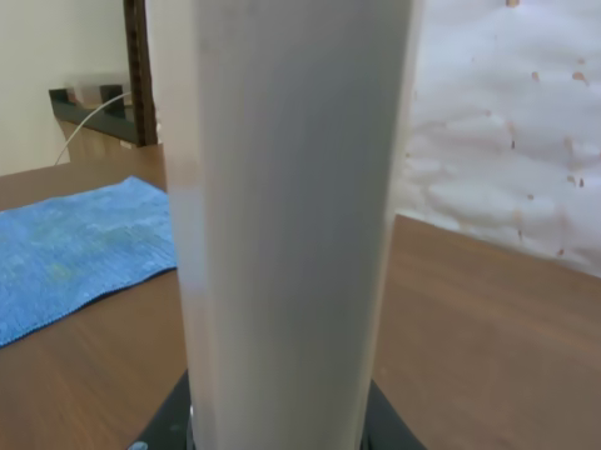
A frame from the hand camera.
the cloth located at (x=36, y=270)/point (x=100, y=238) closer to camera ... the cloth located at (x=36, y=270)
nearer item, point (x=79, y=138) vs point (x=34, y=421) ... point (x=34, y=421)
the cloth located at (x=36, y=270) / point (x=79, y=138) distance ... 1093 mm
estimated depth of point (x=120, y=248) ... 455 mm
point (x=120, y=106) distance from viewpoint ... 1271 mm
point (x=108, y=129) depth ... 1170 mm
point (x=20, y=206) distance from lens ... 559 mm
